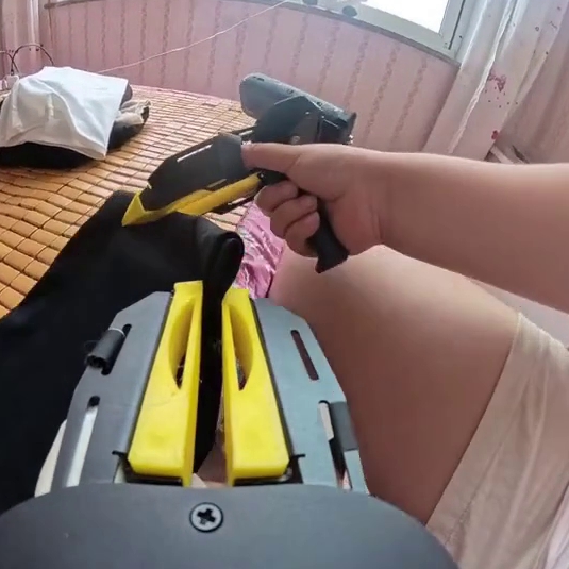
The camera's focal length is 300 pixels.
For the log: distance between pixel (379, 86) and pixel (120, 116)? [inches] Return JSON.
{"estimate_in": 52.8}
Depth to pixel (149, 38), please. [inches] Return JSON.
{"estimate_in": 49.8}
Depth of pixel (379, 86) from the viewer? [inches] Return JSON.
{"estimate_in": 53.0}
At what distance from the camera does pixel (120, 116) appear? [inches] Return JSON.
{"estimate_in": 22.0}
What's the z-distance of pixel (305, 413) from the camera? [inches] Return JSON.
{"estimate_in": 2.9}
Pixel (54, 112) closer than 30 inches to the lens? Return JSON.
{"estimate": true}
Camera-to-pixel (206, 100) range? [inches] Return JSON.
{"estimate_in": 36.4}
